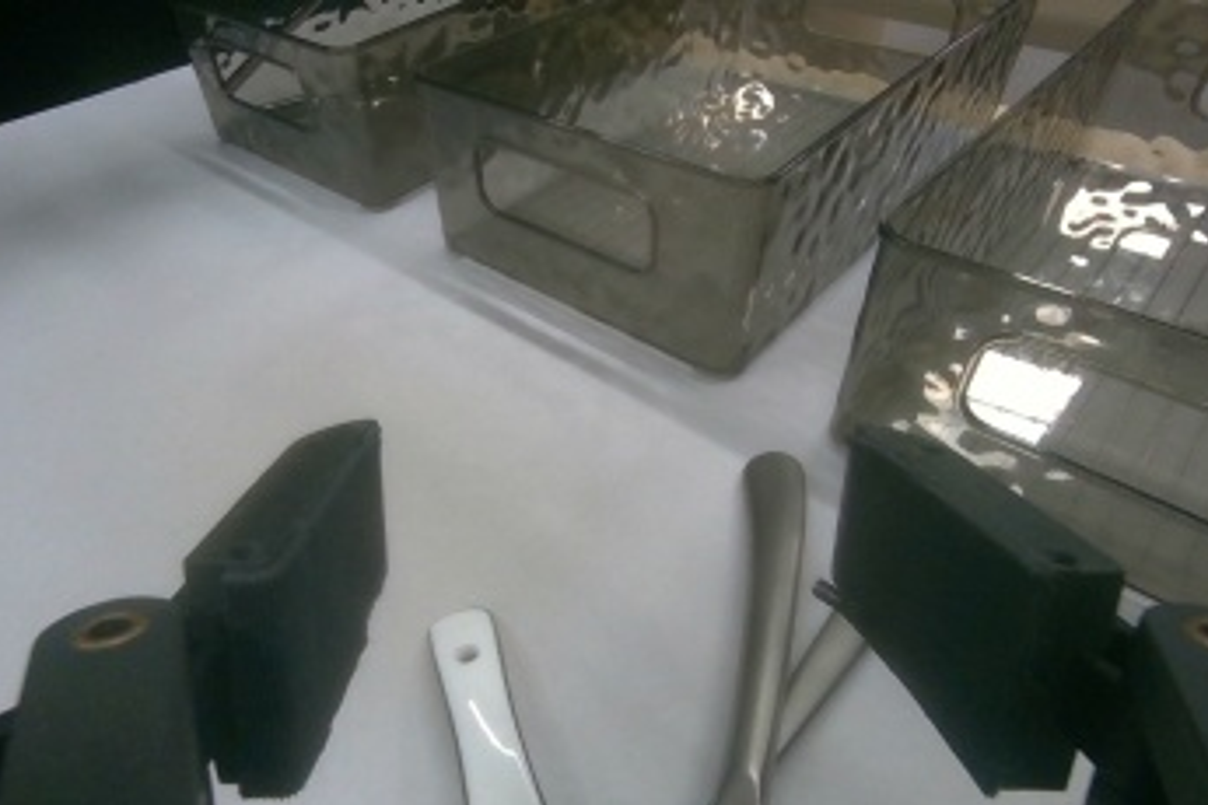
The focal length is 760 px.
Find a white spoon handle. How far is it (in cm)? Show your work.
Location: (491, 726)
Edge pixels: (457, 739), (518, 721)
Apparent size = √((518 - 457)² + (739 - 721)²) = 64 px
Real size ≈ 1.5 cm
Depth = focal length · real size / apparent size = 760 · 1.5 / 64 = 17.8 cm
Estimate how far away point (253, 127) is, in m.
0.402
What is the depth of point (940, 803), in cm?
16.9
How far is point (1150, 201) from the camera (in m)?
0.344
